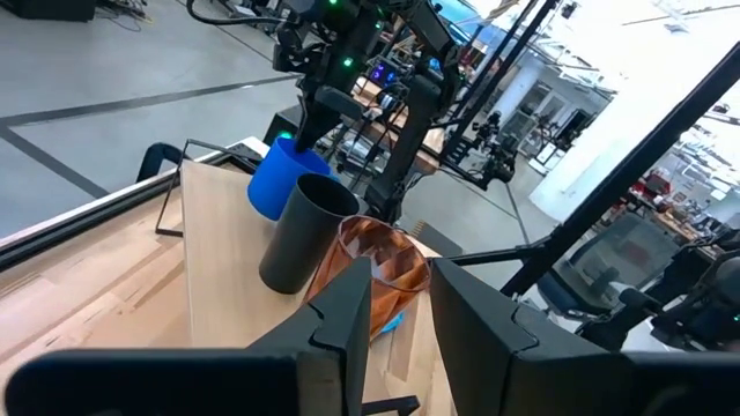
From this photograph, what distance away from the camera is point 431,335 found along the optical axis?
0.770 metres

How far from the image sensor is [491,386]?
0.222 feet

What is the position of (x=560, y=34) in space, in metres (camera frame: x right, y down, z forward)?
(2.474, -2.333, 4.888)

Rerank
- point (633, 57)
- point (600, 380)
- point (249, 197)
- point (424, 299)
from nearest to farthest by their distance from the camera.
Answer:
point (600, 380), point (249, 197), point (424, 299), point (633, 57)

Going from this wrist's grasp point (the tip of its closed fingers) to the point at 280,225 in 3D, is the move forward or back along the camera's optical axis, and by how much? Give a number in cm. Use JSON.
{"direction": "forward", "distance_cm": 30.1}

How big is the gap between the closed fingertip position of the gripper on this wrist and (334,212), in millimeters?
331

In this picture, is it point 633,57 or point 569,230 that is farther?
point 633,57

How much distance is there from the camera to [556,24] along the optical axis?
192.40 inches

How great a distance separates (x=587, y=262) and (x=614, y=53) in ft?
10.997

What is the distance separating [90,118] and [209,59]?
2.068m

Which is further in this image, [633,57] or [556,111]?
[556,111]

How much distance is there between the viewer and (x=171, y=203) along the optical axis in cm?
67.6

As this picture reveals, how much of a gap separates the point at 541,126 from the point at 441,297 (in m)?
5.760

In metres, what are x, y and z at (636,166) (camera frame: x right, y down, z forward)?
(0.492, -0.082, 0.691)

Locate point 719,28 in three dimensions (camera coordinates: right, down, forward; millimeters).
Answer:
(3557, -1873, 3808)

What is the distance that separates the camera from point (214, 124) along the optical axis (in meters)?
2.976

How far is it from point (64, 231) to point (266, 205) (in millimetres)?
286

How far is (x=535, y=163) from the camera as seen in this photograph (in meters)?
5.365

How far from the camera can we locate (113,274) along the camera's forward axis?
0.510 metres

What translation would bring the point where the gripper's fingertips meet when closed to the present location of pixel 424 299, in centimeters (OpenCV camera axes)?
(11.0, 18.4, 74.8)

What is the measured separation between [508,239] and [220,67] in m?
3.655

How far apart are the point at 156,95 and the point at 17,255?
282.5 centimetres

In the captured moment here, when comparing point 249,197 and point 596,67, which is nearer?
point 249,197

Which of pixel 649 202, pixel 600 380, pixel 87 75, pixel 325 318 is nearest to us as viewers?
pixel 600 380

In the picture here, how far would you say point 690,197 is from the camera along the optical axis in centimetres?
487.8

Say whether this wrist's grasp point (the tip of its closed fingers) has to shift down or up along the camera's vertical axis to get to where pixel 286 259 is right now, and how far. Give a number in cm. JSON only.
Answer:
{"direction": "down", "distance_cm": 3.4}

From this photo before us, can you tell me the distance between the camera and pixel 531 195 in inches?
208.05
